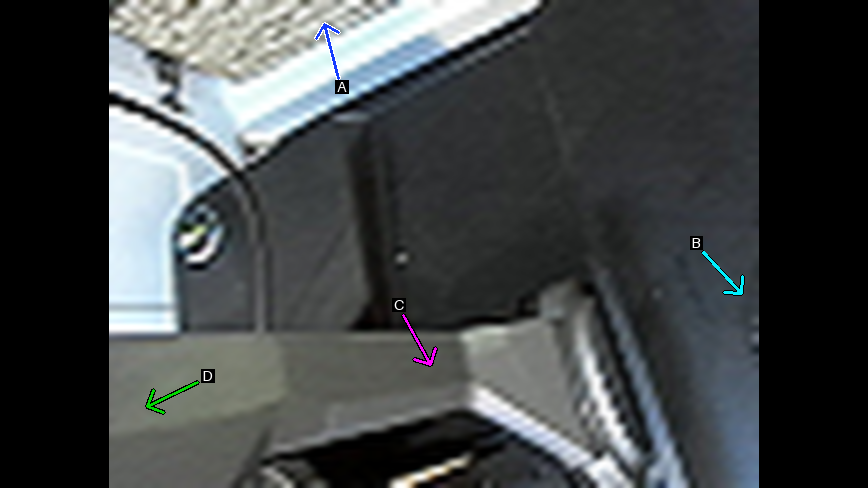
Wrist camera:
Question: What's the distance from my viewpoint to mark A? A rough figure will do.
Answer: 79 centimetres

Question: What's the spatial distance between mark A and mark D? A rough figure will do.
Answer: 72 centimetres

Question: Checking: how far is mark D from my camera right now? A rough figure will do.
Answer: 13 centimetres

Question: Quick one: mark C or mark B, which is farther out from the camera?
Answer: mark B

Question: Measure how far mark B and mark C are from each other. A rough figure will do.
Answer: 23 centimetres

